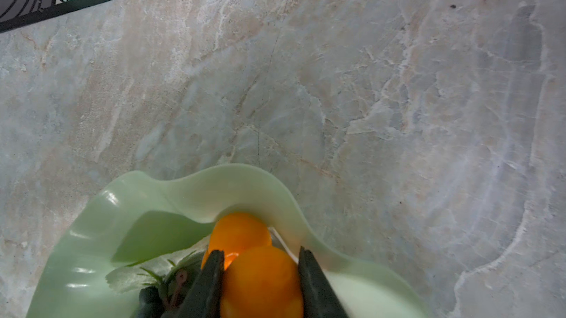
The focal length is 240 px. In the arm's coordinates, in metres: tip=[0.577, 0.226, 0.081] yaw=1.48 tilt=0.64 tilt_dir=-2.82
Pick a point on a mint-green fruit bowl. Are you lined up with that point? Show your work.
Mint-green fruit bowl: at (88, 249)
Going straight down, the gripper lands at: (257, 263)
Offset right in the image ≈ -0.112 m
Offset up in the image ≈ -0.012 m (as if seen from straight overhead; perspective puts the point's pixel above the landing spot)
Image right, in the arm's axes = (cos(yaw), sin(yaw)) = (cos(1.48), sin(1.48)) = (0.091, 0.996)
Image up, in the arm's axes = (-sin(yaw), cos(yaw)) = (-0.996, 0.091)
Move = offset right × image right + offset up × image up = -0.112 × (0.091, 0.996) + (-0.012) × (-0.996, 0.091) = (0.002, -0.113) m
Goal = tip + move = (0.577, 0.226) + (0.002, -0.113) = (0.579, 0.113) m
Length of the move = √(0.002² + (-0.113)²) = 0.113 m
Lined up (within 0.02 m)? 0.113 ≥ 0.02, so no
